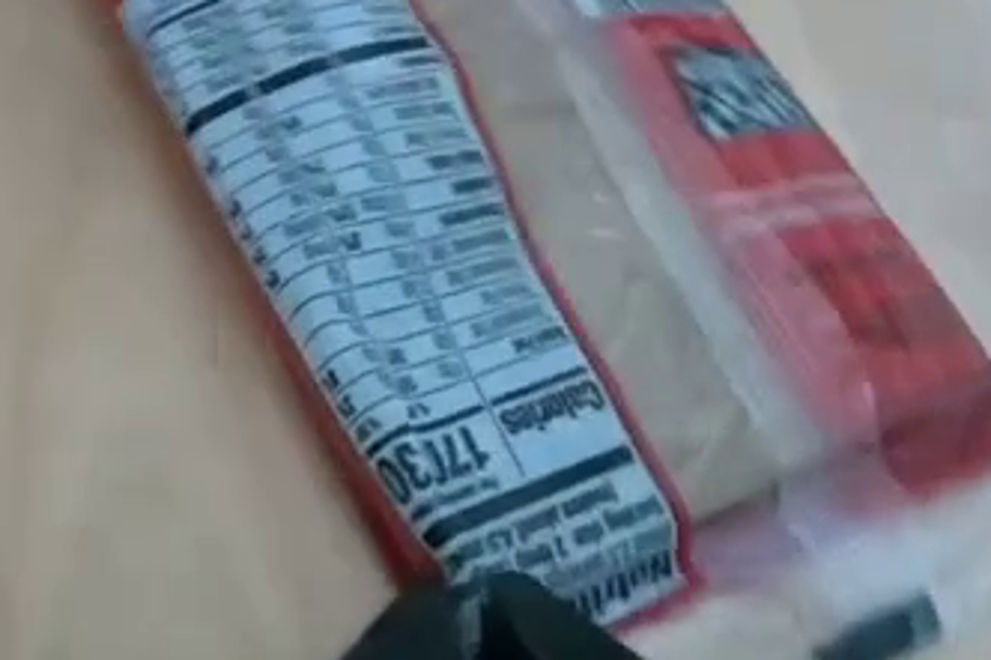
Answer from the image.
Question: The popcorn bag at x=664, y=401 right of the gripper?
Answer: yes

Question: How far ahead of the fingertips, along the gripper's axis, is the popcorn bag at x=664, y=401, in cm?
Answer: The popcorn bag at x=664, y=401: 1.7 cm.

